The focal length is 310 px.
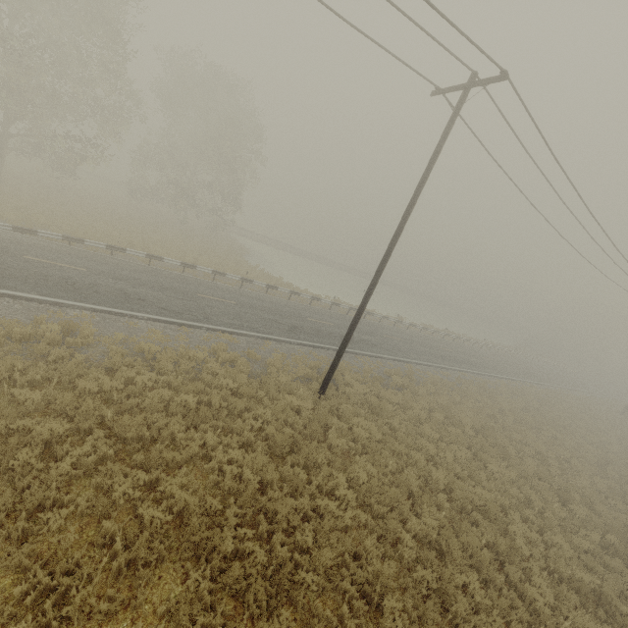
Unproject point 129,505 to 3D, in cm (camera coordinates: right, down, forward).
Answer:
(-379, 393, 643)

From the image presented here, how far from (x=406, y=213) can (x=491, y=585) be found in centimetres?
1049

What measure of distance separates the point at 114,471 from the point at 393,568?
654cm

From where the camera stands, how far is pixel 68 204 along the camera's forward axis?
25422 mm

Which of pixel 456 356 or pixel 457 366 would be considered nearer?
pixel 457 366

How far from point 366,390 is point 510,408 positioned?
40.5 ft

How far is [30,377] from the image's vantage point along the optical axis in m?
8.04

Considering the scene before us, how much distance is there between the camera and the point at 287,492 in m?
8.15

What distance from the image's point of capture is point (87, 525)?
19.1ft

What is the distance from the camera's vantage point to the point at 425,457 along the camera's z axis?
1200cm

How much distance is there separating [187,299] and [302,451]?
1070cm

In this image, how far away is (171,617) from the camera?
16.8 ft

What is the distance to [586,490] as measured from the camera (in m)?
14.3

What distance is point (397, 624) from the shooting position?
6.02 meters

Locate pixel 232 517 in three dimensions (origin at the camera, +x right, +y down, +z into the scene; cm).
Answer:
(-176, 437, 674)

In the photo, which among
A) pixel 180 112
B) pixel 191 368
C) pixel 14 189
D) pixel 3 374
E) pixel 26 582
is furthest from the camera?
pixel 180 112

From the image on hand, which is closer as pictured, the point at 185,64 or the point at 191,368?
the point at 191,368

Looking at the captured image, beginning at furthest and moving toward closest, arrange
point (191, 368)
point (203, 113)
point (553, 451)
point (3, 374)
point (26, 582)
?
point (203, 113), point (553, 451), point (191, 368), point (3, 374), point (26, 582)

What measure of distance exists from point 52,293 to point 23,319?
204 cm

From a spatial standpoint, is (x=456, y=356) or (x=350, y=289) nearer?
(x=456, y=356)

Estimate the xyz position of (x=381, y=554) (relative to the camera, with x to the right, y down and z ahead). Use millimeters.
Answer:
(1557, 5580, 7273)
